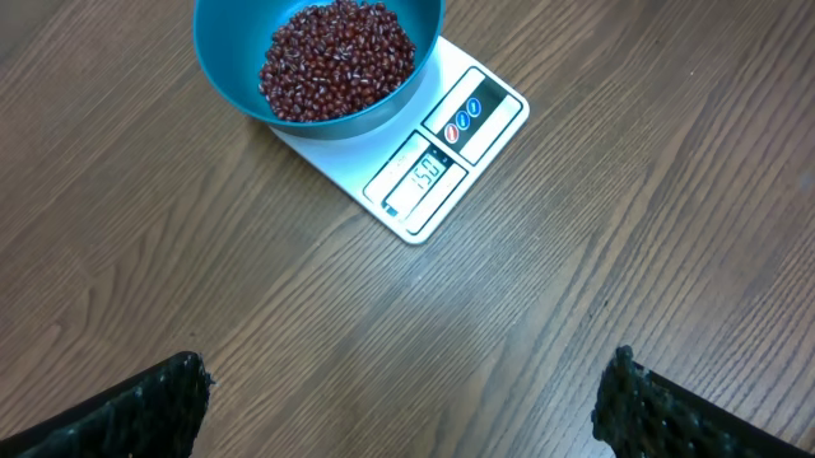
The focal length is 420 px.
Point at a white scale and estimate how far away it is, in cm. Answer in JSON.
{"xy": [414, 163], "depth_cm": 32.7}
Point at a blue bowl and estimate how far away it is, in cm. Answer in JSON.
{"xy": [236, 24], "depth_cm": 30.2}
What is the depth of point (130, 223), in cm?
35.8
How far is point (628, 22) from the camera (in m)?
0.360
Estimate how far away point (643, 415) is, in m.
0.079
